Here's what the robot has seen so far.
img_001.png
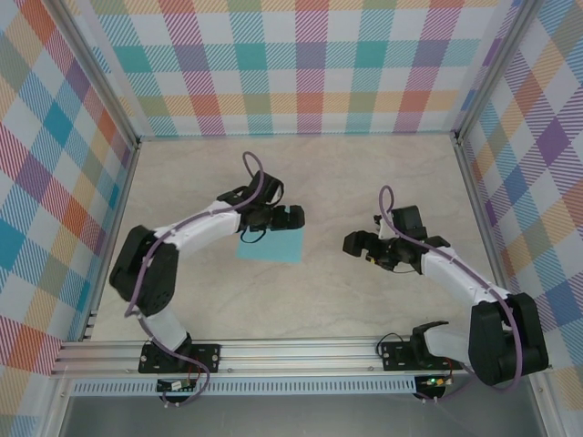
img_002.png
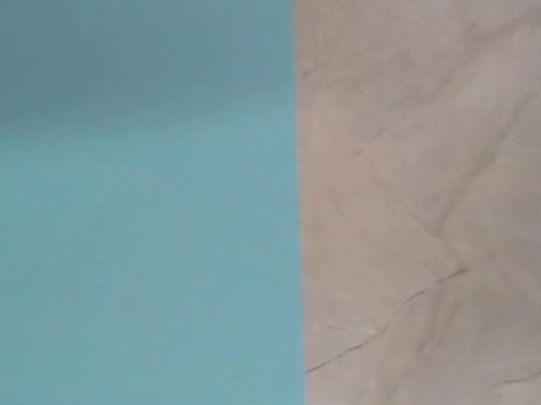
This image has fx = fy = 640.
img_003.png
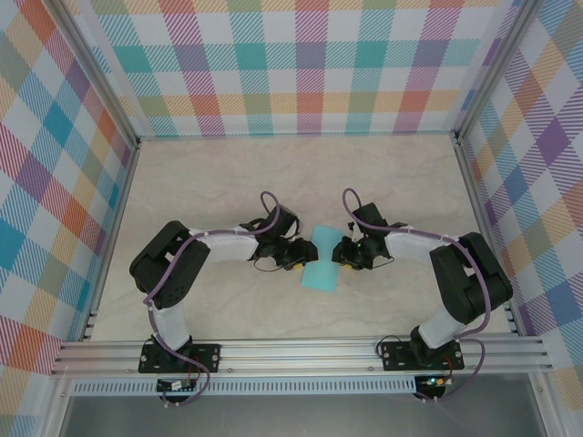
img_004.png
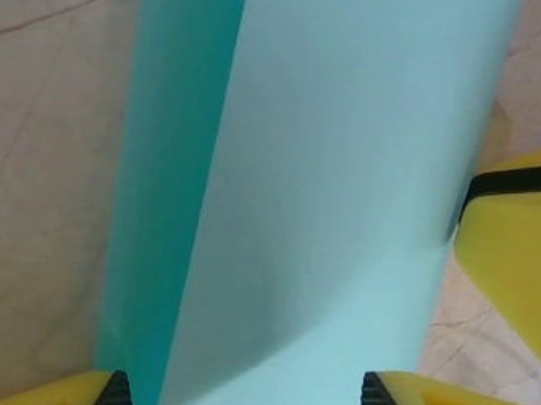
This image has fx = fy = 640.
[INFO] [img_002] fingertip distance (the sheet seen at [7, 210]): 4 inches
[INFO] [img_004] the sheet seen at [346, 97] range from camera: 4 inches
